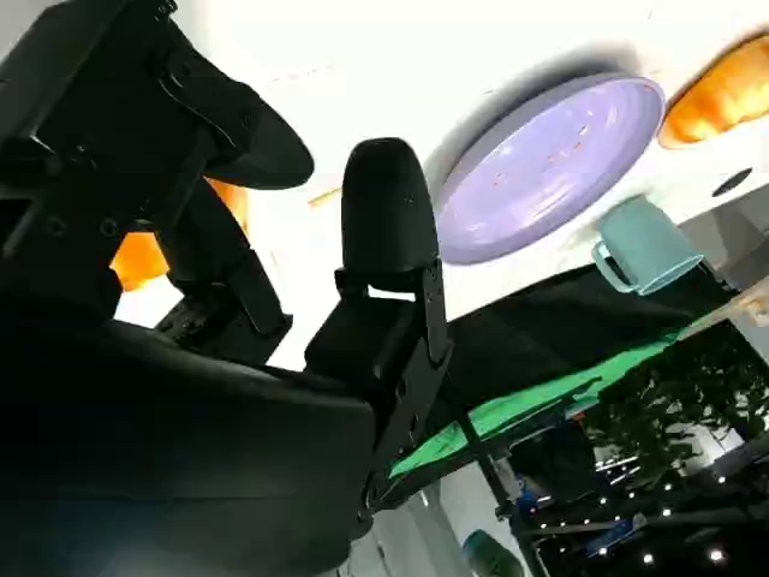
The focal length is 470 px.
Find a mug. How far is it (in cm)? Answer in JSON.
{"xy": [653, 253], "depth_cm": 51.0}
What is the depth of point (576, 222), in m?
0.531
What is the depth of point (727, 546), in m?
4.806
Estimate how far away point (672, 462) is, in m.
3.922
